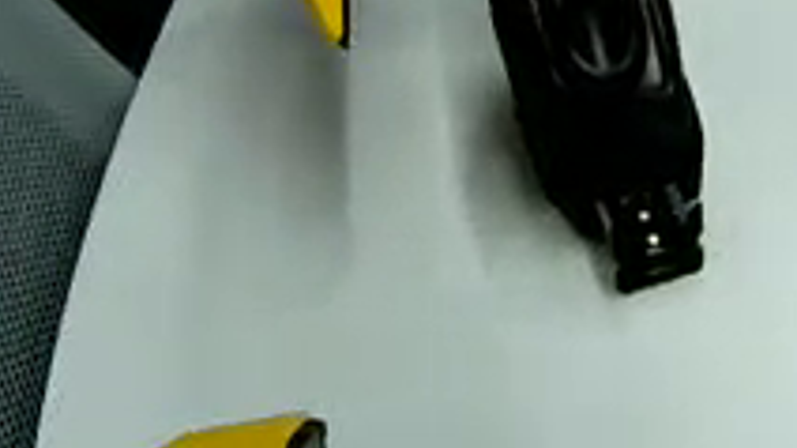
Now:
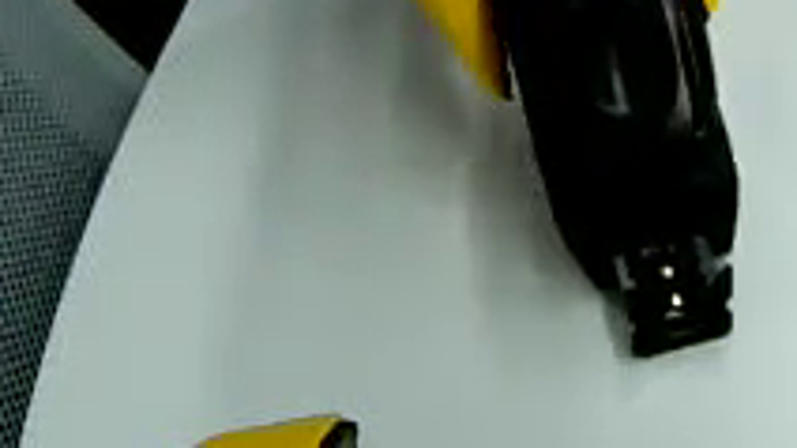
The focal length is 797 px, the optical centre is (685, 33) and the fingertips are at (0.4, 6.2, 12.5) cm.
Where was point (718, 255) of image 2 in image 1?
[689, 199]
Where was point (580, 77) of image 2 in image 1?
[561, 40]
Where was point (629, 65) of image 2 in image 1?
[607, 32]
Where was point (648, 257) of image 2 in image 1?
[626, 204]
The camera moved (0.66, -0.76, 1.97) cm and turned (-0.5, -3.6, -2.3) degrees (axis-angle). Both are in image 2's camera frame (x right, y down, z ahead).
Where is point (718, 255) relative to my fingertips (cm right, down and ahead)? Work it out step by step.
Same point in image 1: (689, 199)
Lens distortion: too large to triangulate
Depth by eye: about 18.2 cm
Right of the camera = (x - centre x) * depth / focal length = (718 - 685) * 18.2 / 797 = 0.8 cm
Down from the camera = (y - centre y) * depth / focal length = (255 - 33) * 18.2 / 797 = 5.1 cm
Offset = (right, down, depth) - fingertips = (0.8, 5.1, 18.2) - (0.4, 6.2, 12.5) = (0.4, -1.1, 5.7) cm
Would the fingertips close on that exact spot? no
